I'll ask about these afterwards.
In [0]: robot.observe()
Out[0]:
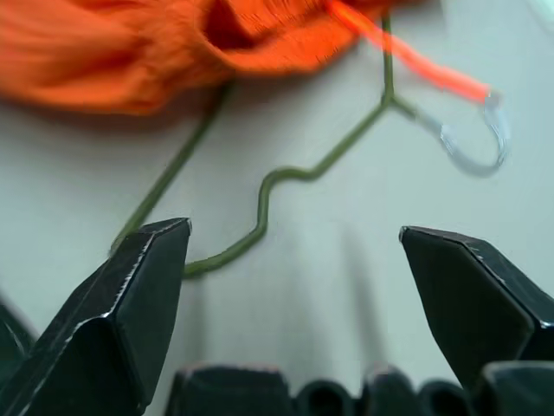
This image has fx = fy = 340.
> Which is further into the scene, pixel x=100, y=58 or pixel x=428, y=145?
Pixel x=428, y=145 is deeper.
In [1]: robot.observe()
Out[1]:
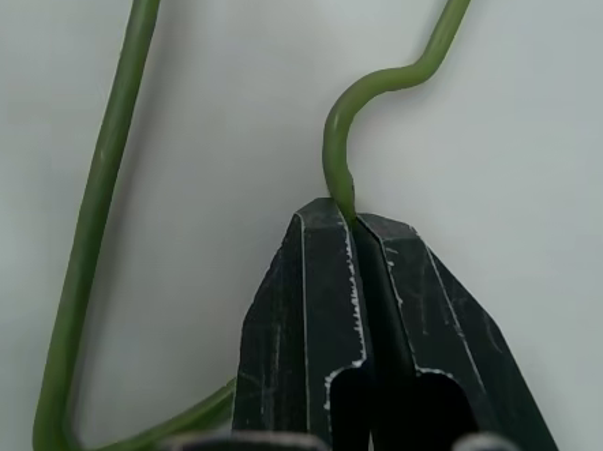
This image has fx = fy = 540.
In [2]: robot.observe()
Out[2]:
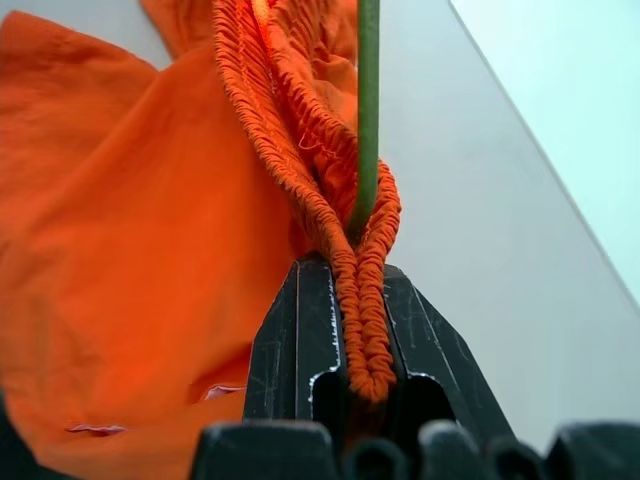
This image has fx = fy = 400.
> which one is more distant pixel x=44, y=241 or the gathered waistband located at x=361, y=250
Probably pixel x=44, y=241.
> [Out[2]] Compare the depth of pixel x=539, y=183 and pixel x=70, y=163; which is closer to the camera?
Going with pixel x=70, y=163.
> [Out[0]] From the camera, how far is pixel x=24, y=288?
Maybe 4.4 inches.
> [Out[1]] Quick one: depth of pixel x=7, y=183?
Approximately 3.5 inches.
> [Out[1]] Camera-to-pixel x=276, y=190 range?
Around 4.2 inches.
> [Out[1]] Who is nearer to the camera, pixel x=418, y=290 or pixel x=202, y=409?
Pixel x=418, y=290 is closest.
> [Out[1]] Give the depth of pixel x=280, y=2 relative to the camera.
I'd say 4.3 inches.
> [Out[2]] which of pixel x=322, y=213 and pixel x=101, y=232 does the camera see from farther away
Pixel x=101, y=232.
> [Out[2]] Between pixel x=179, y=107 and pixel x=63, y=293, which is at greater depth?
Pixel x=179, y=107 is farther.
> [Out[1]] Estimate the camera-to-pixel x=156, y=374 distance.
The camera is 3.8 inches from pixel x=156, y=374.
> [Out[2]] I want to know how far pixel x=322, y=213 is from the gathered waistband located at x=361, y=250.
My estimate is 0.4 inches.
